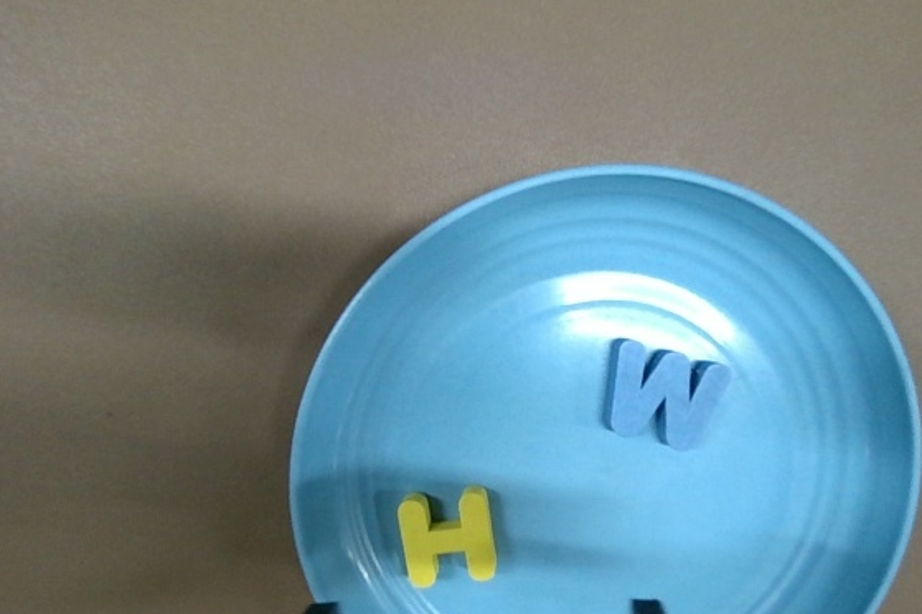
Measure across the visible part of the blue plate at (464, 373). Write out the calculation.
Actual span ≈ 19.4 cm
Edge pixels: (304, 565), (904, 355)
Span in pixels = √((904 − 304)² + (565 − 355)²) = 636 px
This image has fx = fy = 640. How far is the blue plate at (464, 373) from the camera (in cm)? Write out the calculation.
Depth = focal length × actual span / span in pixels = 640 × 19.4 / 636 = 19.5 cm
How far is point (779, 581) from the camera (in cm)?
22.5
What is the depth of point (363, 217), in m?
0.199
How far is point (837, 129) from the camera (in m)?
0.205
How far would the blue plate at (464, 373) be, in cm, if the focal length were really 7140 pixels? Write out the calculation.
Depth = focal length × actual span / span in pixels = 7140 × 19.4 / 636 = 217.8 cm
